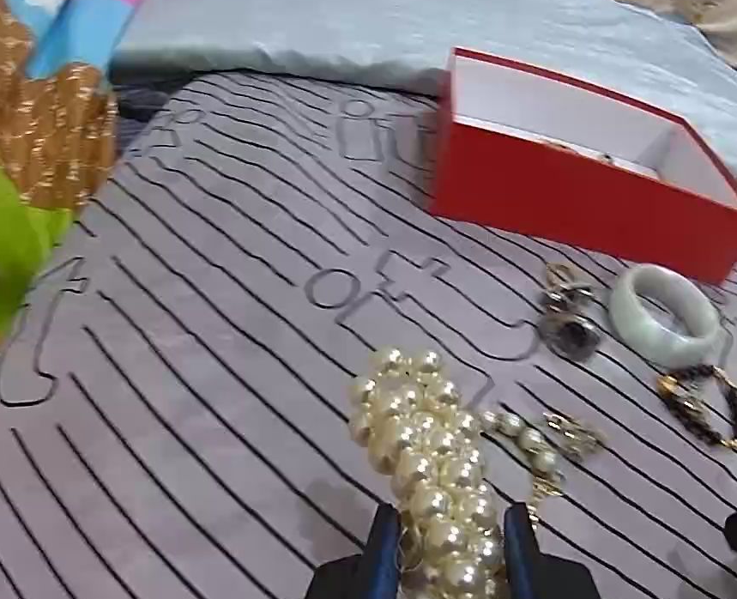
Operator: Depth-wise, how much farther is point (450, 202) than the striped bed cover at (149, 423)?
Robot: ~12.3 cm
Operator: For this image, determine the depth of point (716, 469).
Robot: ~21.6 cm
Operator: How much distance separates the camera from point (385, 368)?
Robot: ~14.1 cm
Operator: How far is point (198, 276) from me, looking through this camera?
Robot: ~26.3 cm
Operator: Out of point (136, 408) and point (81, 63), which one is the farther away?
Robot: Point (81, 63)
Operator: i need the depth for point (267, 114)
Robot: ~40.6 cm
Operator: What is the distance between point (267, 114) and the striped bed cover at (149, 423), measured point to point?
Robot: ~28.5 cm
